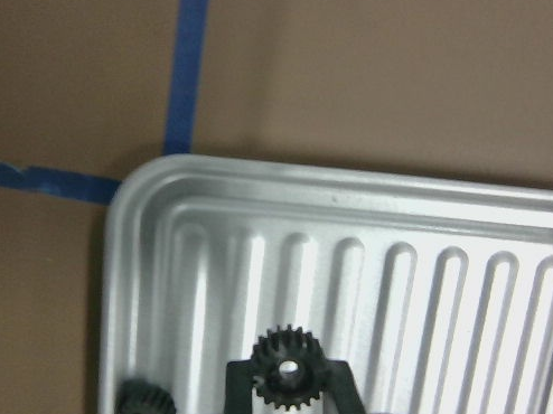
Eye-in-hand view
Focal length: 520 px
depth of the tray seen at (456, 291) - 0.22m
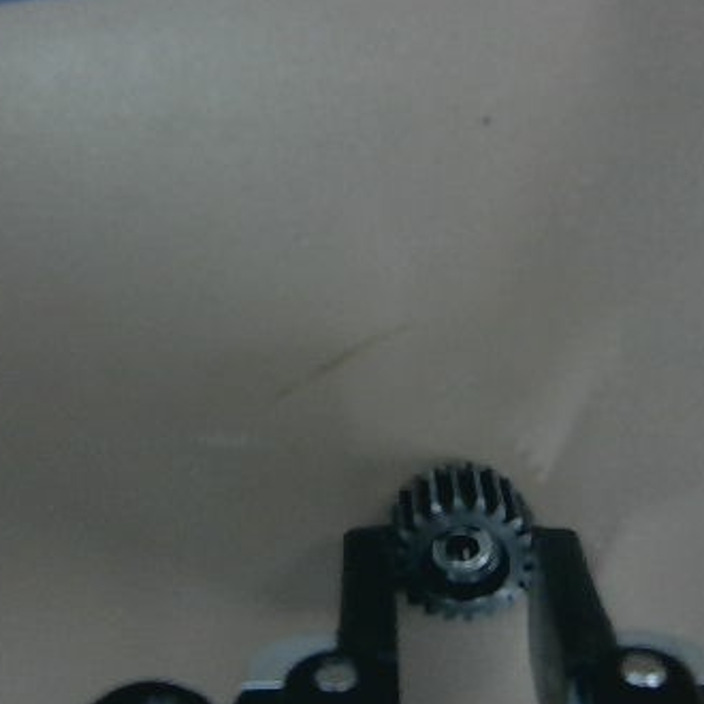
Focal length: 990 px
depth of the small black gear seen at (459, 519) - 0.15m
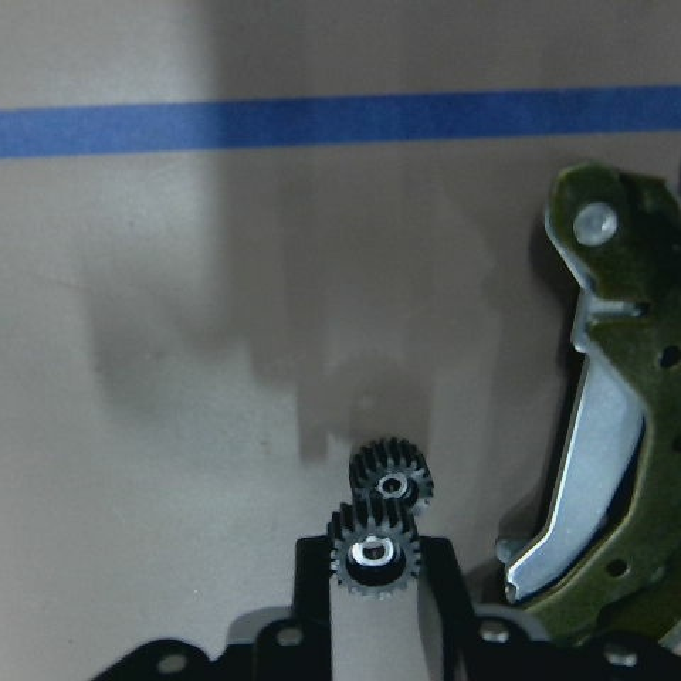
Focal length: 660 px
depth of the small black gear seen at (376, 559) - 0.15m
